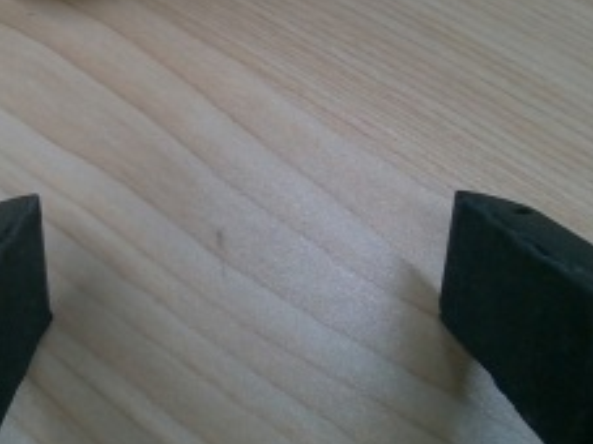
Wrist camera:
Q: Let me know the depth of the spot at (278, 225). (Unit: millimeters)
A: 115 millimeters
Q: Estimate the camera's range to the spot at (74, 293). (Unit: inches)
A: 4.0 inches
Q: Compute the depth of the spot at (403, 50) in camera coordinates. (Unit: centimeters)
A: 14.0 centimeters
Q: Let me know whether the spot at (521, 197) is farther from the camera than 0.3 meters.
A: No
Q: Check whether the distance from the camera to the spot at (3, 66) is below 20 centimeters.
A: Yes
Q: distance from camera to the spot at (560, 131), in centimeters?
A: 13.6 centimeters
